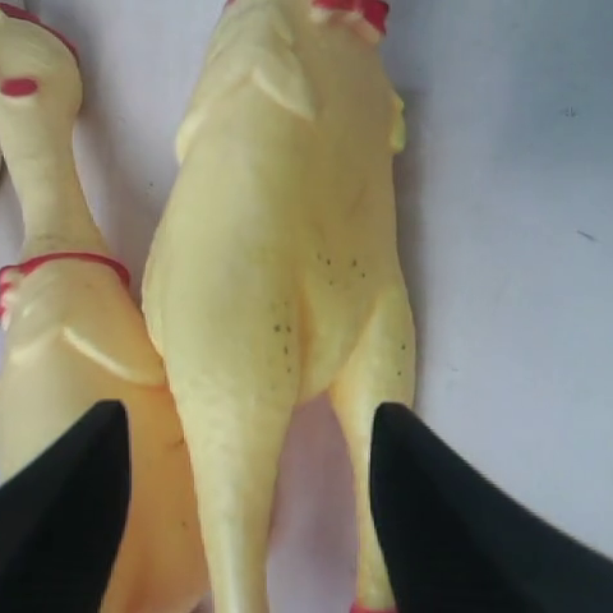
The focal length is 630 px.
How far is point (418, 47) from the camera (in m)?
0.23
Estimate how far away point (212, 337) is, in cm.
16.1
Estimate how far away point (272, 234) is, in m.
0.17
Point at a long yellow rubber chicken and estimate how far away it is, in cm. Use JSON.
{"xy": [276, 296], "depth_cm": 16.3}
